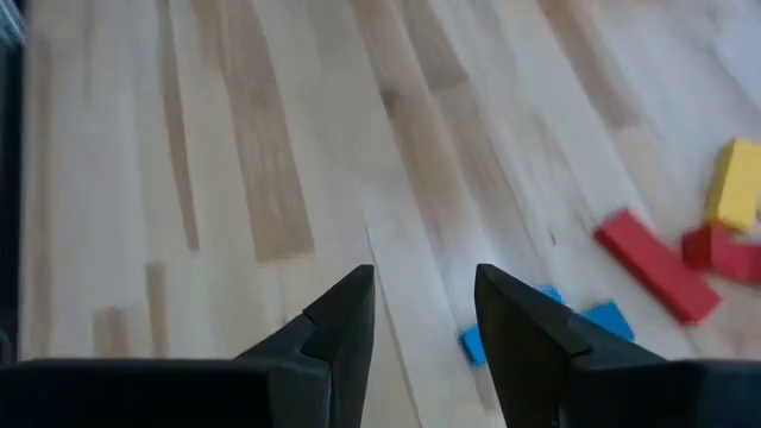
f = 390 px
lateral correction for the blue block at x=603, y=314	right
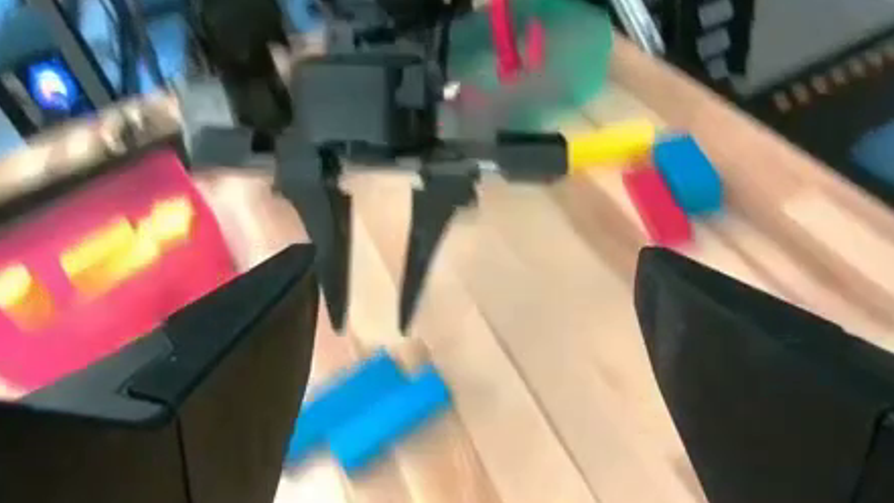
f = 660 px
lateral correction for the yellow oblong block at x=617, y=147	right
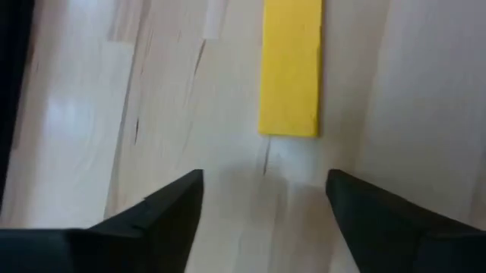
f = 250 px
lateral correction for the yellow block at x=292, y=18	right
